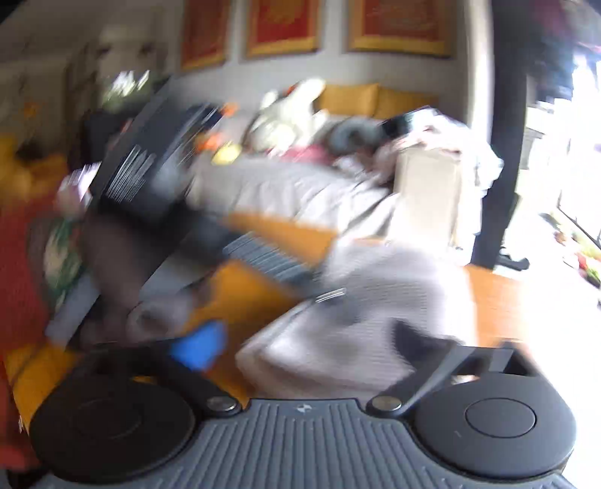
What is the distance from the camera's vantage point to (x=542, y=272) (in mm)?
1417

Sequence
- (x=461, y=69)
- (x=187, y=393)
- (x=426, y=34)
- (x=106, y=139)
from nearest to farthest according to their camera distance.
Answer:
1. (x=187, y=393)
2. (x=461, y=69)
3. (x=426, y=34)
4. (x=106, y=139)

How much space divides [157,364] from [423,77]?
191.2 cm

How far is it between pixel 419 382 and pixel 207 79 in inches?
107.86

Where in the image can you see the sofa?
(301,188)

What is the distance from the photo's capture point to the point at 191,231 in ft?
0.414

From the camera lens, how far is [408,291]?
0.226 metres

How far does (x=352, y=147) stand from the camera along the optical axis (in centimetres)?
148.9

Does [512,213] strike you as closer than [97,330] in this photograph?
No

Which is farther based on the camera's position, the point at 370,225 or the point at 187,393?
the point at 370,225

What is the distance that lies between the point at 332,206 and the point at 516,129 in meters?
1.068

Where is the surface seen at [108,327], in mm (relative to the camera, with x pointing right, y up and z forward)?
(-120, -43, 138)

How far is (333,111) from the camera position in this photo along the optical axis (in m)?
1.623

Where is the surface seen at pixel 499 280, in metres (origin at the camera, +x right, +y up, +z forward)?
(0.307, -0.038, 0.362)

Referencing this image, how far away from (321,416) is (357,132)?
160.7 centimetres

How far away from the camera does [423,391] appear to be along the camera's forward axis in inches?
2.43

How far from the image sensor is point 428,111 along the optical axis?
2.846 feet

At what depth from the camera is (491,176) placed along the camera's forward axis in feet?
3.489
